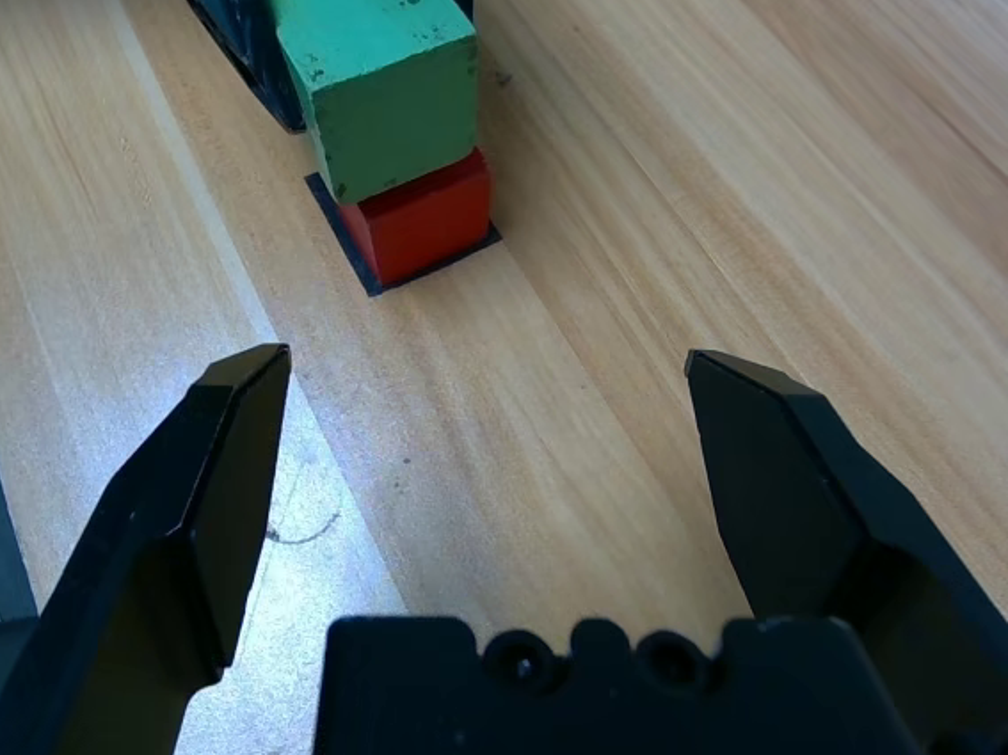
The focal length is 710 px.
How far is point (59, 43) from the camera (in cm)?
27.8
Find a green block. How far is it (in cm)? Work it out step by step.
Location: (381, 48)
Edges: (301, 94), (475, 38)
Apparent span = √((475 - 301)² + (94 - 38)²) = 183 px
Real span ≈ 4.1 cm
Depth = focal length · real span / apparent span = 710 · 4.1 / 183 = 15.9 cm
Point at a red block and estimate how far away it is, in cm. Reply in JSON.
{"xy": [413, 226], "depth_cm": 20.9}
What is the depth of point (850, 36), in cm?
27.1
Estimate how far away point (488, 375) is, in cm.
21.8
